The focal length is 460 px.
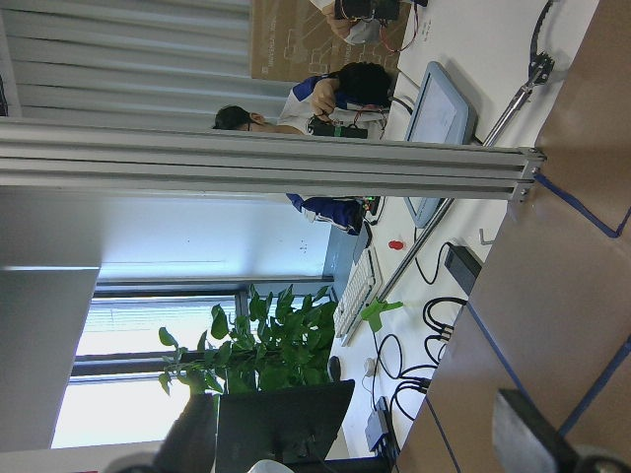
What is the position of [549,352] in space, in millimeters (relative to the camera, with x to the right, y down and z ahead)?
(283, 141, 557)

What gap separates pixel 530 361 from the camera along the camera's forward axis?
0.590 meters

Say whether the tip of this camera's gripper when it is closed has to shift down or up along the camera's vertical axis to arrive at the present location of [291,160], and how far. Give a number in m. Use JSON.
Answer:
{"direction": "up", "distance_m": 0.140}

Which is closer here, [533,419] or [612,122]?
[533,419]

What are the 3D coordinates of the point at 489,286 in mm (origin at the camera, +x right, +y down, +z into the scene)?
(253, 73, 674)

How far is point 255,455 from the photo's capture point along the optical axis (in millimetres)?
1189

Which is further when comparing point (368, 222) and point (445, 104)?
point (368, 222)

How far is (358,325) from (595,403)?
1.017 m

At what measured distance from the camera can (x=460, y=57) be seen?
896 mm

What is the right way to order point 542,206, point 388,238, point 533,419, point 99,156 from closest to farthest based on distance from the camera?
point 533,419 → point 99,156 → point 542,206 → point 388,238

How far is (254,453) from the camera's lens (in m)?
1.180

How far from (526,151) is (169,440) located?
1.834 feet

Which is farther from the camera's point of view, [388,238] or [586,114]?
[388,238]

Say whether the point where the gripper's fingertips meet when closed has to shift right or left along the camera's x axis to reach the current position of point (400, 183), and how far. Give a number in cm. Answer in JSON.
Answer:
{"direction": "right", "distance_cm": 8.7}

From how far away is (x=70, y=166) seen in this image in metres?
0.442

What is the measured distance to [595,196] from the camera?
0.492 m

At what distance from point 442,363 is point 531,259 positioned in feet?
0.981

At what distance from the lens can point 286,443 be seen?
1.179 meters

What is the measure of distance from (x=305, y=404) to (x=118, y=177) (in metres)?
0.788

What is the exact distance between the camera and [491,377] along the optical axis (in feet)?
2.205

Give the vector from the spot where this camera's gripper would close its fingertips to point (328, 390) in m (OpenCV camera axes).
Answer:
(0.014, 0.303, 0.912)

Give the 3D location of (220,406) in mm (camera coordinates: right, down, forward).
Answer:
(-214, 375, 1009)

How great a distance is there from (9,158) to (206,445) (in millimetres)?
412

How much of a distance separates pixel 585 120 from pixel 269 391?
2.680ft

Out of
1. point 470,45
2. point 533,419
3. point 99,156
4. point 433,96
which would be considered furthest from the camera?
point 433,96

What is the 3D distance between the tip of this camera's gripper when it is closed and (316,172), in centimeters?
37.3

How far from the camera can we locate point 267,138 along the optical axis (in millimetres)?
490
